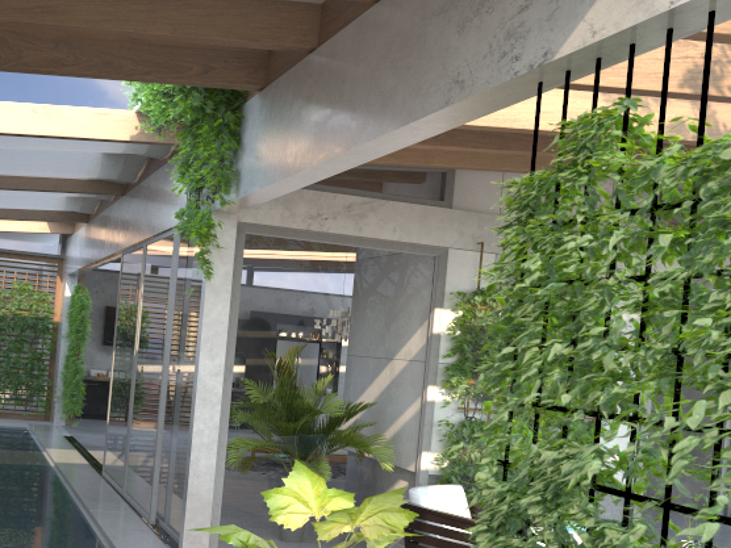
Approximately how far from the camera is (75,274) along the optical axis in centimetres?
2046

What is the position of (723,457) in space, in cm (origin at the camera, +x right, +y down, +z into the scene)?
(89, 46, 292)

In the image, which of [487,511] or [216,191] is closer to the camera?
[487,511]

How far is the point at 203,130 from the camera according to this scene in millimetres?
8513

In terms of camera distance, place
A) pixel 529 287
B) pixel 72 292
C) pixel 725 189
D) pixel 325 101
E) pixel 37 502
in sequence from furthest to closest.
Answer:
pixel 72 292 → pixel 37 502 → pixel 325 101 → pixel 529 287 → pixel 725 189

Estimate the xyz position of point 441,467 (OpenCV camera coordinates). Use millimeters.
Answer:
(635, 1624, 9736)

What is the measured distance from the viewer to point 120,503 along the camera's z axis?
11634 millimetres

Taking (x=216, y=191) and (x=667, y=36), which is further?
(x=216, y=191)

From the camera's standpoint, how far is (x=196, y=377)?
29.8 feet

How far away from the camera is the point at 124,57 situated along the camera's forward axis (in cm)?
763

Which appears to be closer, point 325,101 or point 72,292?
point 325,101

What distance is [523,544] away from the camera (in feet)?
12.5

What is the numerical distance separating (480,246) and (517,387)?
581 cm

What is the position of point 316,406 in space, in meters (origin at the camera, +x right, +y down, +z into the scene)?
(-0.40, 1.08, 9.41)

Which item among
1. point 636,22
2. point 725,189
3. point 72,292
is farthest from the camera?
point 72,292

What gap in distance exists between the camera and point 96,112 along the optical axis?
10.2 meters

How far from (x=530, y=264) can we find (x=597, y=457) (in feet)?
2.44

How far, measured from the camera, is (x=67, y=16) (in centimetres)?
636

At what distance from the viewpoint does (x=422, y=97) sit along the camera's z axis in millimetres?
5095

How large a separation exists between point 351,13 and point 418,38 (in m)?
1.15

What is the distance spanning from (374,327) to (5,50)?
372cm

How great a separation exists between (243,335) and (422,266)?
64.4 inches

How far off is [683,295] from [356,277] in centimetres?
635
